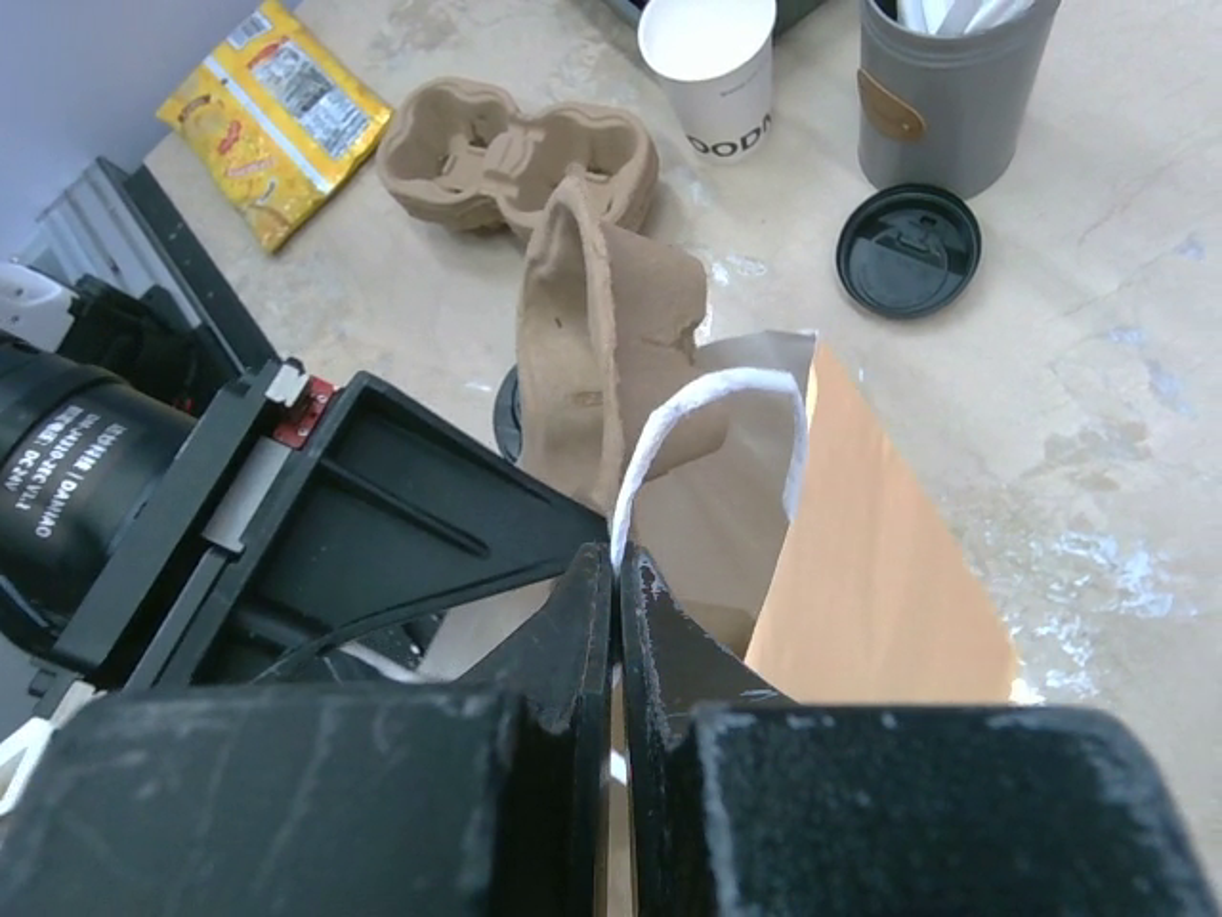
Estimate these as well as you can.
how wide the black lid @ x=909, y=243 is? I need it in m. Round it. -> roughly 0.09 metres
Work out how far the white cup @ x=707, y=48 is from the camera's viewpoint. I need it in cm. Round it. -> Around 51 centimetres.
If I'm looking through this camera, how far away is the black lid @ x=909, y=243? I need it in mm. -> Estimated at 513 millimetres.
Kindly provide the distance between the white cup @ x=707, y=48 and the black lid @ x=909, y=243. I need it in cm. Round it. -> It comes to 19 centimetres.
